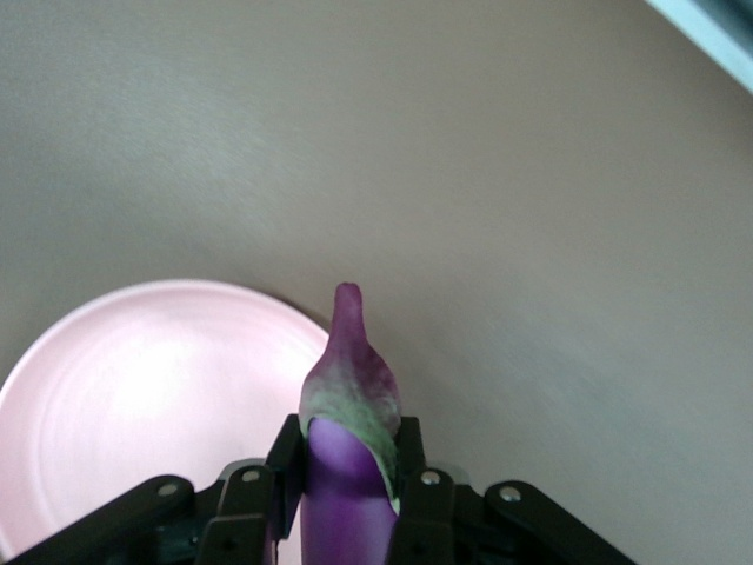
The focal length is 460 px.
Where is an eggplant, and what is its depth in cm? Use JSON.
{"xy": [348, 471], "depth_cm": 13.2}
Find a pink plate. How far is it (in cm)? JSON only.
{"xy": [141, 400], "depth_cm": 23.8}
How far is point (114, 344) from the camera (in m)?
0.230
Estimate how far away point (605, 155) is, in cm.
25.9
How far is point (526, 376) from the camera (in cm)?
26.8
